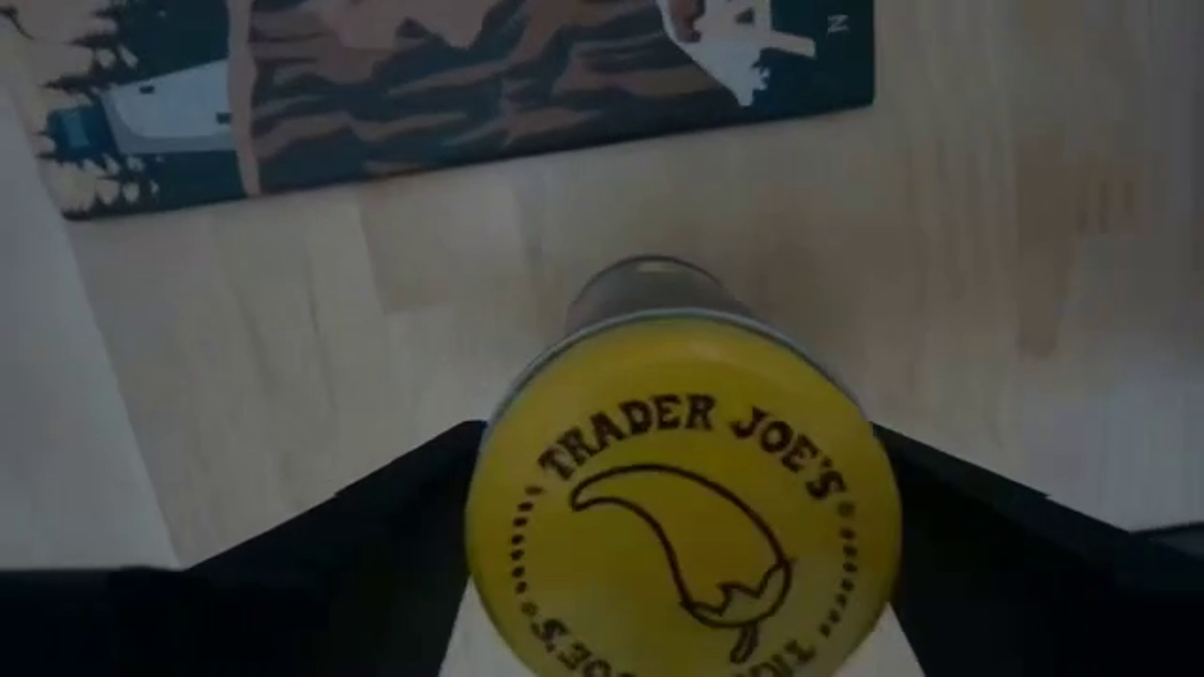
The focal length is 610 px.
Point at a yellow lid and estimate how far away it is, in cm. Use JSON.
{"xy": [683, 499], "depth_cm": 6.7}
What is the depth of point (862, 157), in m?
0.156
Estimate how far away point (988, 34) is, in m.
0.149
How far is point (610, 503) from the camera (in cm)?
6.7
